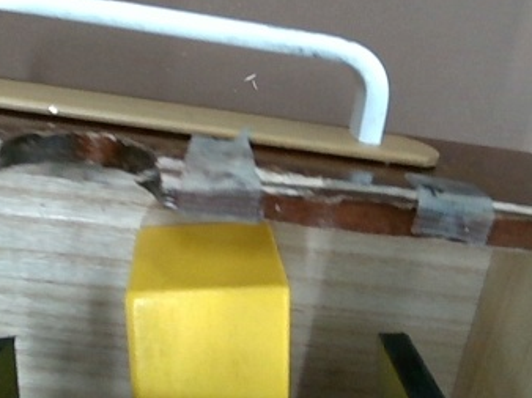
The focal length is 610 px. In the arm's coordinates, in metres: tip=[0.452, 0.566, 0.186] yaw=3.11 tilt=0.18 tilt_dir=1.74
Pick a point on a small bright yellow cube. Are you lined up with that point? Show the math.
Small bright yellow cube: pixel (206, 323)
Where the gripper would land: (199, 312)
Offset right in the image ~ 0.002 m
Offset up in the image ~ -0.004 m
Image right, in the arm's axes = (cos(yaw), sin(yaw)) = (cos(3.11), sin(3.11)) = (-1.000, 0.032)
Image up, in the arm's axes = (-sin(yaw), cos(yaw)) = (-0.032, -1.000)
Move = offset right * image right + offset up * image up = 0.002 * (-1.000, 0.032) + (-0.004) * (-0.032, -1.000) = (-0.002, 0.004) m
Goal = tip + move = (0.452, 0.566) + (-0.002, 0.004) = (0.450, 0.570) m
Distance to move = sqrt((-0.002)**2 + 0.004**2) = 0.004 m
Lined up (within 0.02 m)? 0.004 < 0.02, so yes
